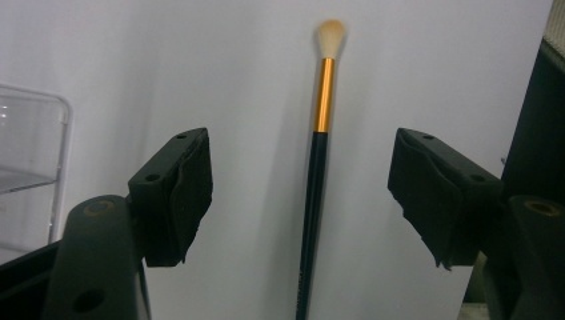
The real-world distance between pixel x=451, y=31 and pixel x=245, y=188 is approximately 0.130 m.
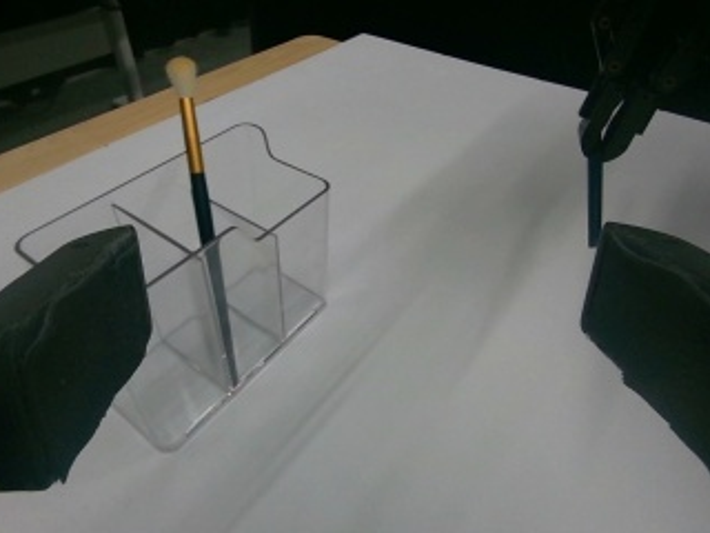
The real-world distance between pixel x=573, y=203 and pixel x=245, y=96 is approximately 0.344 m.
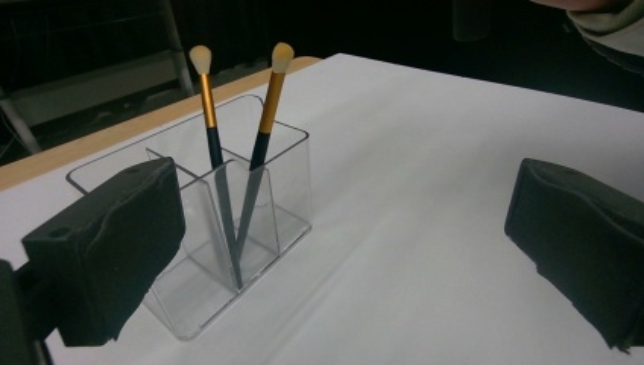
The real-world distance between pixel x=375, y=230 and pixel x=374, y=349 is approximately 0.100 m.
